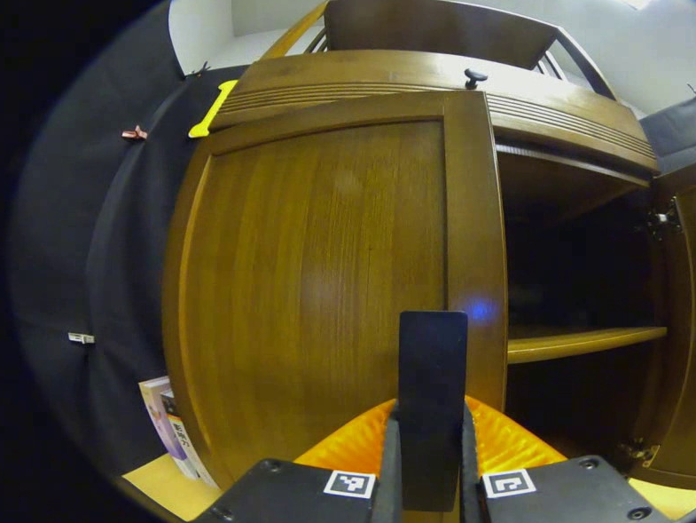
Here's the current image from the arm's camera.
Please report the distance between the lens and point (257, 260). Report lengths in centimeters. 21.0
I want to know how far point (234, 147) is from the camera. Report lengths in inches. 9.5
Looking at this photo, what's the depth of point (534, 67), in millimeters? 496
